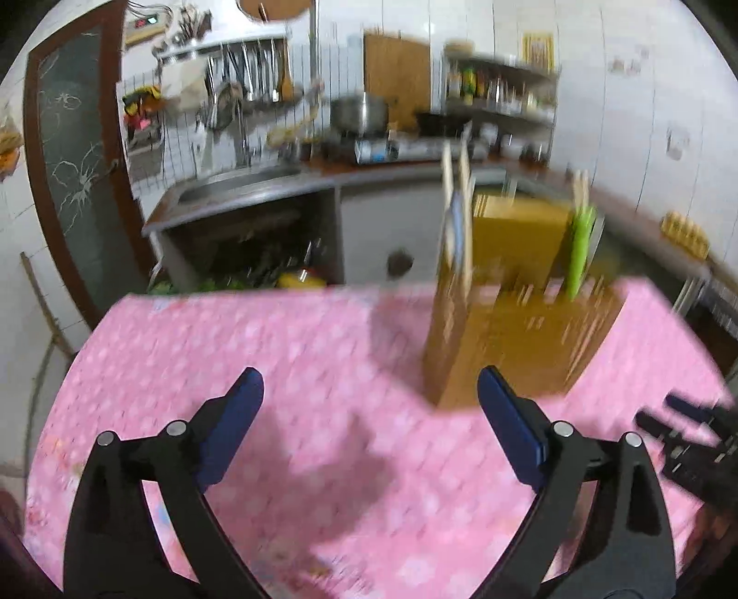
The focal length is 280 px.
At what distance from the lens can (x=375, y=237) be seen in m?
1.11

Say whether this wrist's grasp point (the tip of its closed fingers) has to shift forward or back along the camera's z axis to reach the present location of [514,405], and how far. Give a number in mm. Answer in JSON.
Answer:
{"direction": "back", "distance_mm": 51}

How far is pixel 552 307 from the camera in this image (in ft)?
0.50

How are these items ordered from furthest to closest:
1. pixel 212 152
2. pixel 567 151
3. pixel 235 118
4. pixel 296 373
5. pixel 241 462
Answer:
pixel 567 151
pixel 212 152
pixel 235 118
pixel 296 373
pixel 241 462

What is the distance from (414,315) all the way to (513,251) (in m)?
0.15

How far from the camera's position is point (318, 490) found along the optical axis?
0.17 meters

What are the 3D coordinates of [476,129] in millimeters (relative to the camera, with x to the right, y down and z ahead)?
(709, -1083, 1553)

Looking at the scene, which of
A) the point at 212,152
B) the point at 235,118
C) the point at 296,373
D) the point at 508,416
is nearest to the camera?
the point at 508,416

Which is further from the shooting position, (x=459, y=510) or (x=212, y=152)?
(x=212, y=152)

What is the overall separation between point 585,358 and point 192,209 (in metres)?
0.89

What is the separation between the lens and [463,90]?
131.1 centimetres

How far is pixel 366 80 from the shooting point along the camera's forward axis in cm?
115.3

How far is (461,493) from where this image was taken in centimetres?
17.0

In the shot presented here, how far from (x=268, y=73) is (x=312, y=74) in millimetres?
221

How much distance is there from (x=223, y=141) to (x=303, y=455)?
131.7 cm

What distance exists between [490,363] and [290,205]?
0.86 metres

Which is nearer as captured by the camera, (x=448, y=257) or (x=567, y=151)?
(x=448, y=257)

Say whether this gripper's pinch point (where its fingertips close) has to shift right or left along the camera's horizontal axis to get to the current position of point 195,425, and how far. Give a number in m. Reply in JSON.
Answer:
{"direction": "left", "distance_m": 0.052}

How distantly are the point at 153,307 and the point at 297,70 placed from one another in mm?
1230

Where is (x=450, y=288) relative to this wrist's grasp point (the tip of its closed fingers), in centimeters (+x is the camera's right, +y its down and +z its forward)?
(5.8, -3.9, 6.5)

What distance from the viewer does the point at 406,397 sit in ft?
0.81

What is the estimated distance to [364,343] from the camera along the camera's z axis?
0.30 metres

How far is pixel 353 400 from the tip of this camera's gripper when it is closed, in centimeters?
12.9

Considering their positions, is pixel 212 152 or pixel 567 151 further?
pixel 567 151

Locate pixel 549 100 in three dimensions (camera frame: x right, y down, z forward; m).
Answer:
(1.114, -1.192, 1.183)

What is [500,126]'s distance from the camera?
1.58m

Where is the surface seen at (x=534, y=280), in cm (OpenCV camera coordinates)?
(15.2, -1.2, 23.1)
